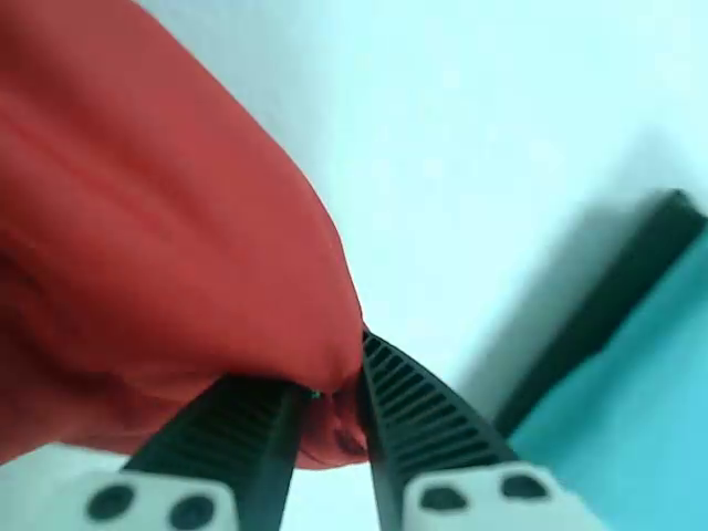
farther from lens, the surface at x=431, y=340 or the surface at x=422, y=56: the surface at x=431, y=340
the surface at x=583, y=208 / the surface at x=575, y=477 distance: 8.9 cm
camera proximity the surface at x=583, y=208 vs the surface at x=644, y=322: the surface at x=644, y=322
distance camera to the surface at x=341, y=168: 16.9 cm
